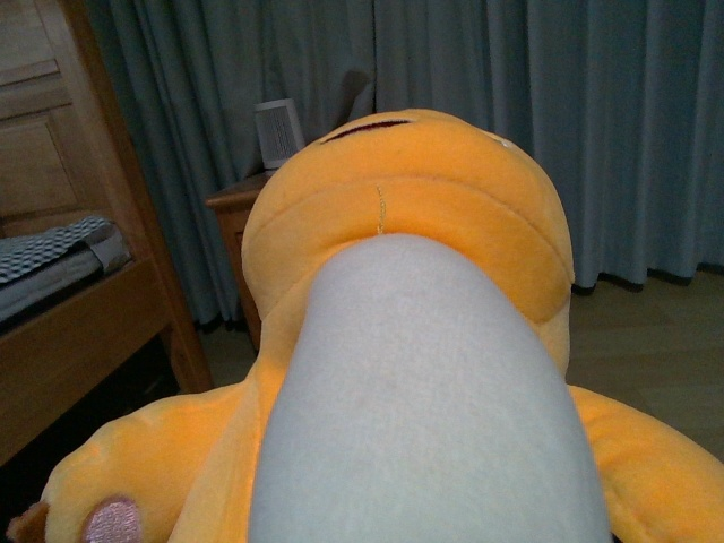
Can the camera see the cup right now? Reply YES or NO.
NO.
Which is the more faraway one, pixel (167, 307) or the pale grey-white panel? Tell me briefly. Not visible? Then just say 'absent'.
Looks like pixel (167, 307).
